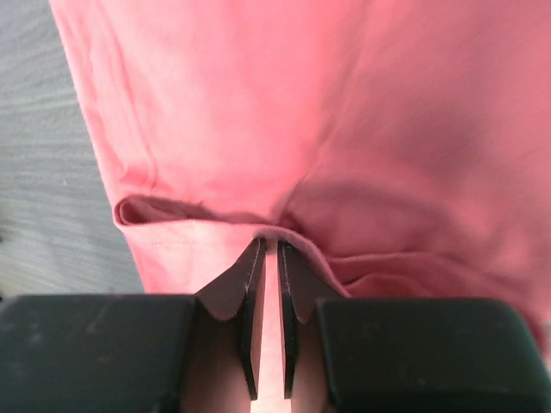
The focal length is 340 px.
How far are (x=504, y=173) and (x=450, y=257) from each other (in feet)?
0.106

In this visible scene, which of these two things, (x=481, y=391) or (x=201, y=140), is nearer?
(x=481, y=391)

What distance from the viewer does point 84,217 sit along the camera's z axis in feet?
0.820

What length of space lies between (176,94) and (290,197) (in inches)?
2.67

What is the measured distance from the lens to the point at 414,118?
103 millimetres

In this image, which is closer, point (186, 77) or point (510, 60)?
point (510, 60)

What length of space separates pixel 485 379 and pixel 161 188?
0.167 meters

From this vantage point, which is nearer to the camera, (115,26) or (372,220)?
(372,220)

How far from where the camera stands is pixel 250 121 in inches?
5.21

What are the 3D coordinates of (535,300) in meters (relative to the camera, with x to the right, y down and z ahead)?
(0.079, 0.029, 0.101)

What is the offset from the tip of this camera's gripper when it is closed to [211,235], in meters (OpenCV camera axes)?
(-0.029, -0.004, 0.015)

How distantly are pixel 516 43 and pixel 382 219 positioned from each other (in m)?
0.062

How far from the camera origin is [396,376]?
0.031m

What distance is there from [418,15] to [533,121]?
42 millimetres

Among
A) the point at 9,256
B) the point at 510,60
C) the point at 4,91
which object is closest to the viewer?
the point at 510,60

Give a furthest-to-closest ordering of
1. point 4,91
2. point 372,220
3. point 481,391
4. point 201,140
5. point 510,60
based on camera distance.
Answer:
1. point 4,91
2. point 201,140
3. point 372,220
4. point 510,60
5. point 481,391

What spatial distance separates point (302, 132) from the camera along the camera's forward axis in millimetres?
123

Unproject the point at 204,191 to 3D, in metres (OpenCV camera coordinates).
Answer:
(-0.034, -0.007, 0.160)

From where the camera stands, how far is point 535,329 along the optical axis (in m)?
0.105

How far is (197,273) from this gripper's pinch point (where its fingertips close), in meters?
0.061

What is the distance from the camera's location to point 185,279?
0.199m

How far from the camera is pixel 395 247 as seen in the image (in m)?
0.120

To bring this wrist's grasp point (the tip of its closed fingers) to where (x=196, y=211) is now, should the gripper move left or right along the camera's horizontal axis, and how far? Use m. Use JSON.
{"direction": "left", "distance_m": 0.037}

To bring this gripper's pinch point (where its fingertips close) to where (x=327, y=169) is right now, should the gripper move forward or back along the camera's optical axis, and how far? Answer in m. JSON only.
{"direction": "back", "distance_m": 0.027}

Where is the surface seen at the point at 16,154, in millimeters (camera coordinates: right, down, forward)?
(-203, -40, 261)

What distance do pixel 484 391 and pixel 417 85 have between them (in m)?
0.090

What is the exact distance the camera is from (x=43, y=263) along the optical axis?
1.100 ft
